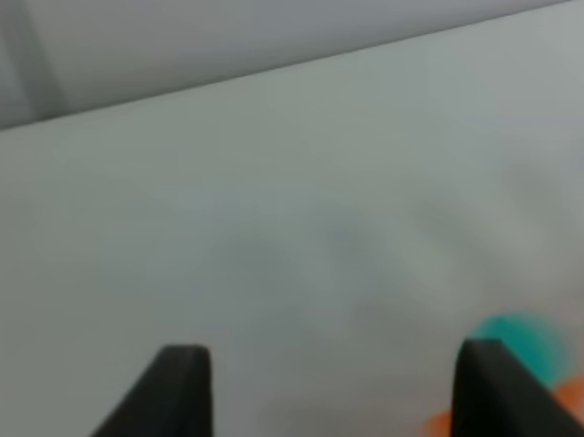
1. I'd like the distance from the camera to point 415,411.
I'd say 31.7 cm.
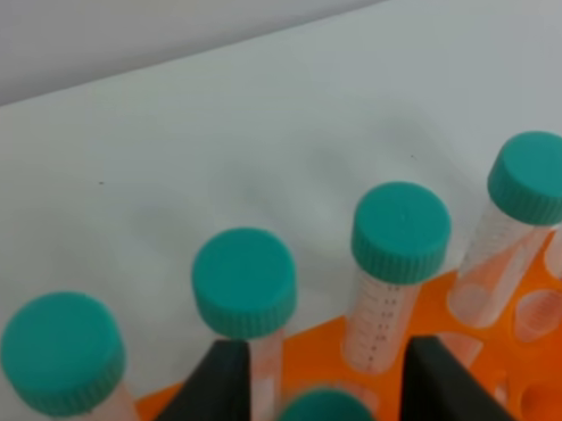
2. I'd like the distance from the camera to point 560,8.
I'd say 38.2 cm.
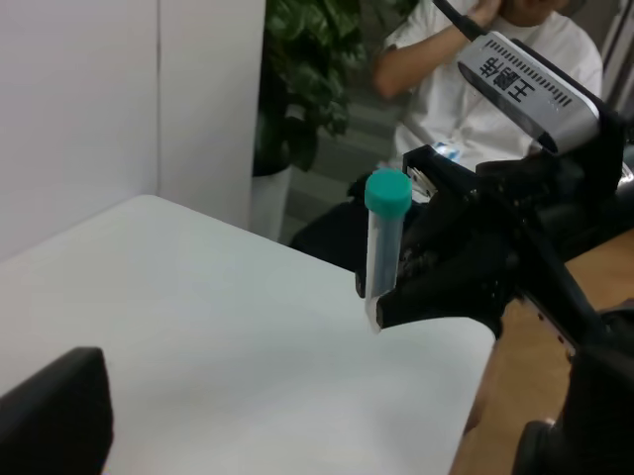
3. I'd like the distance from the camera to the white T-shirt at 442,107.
I'd say 117.5 cm.
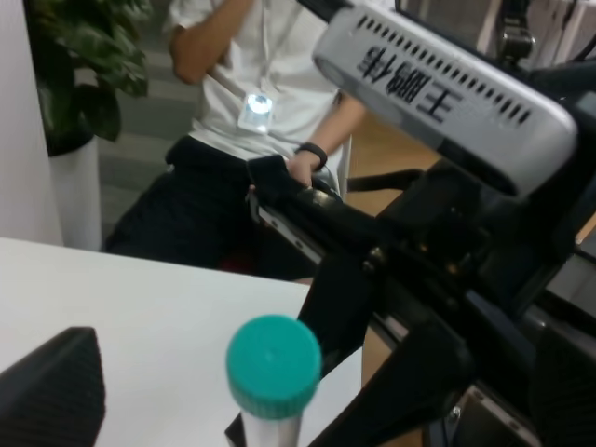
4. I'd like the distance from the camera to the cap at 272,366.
I'd say 12.3 cm.
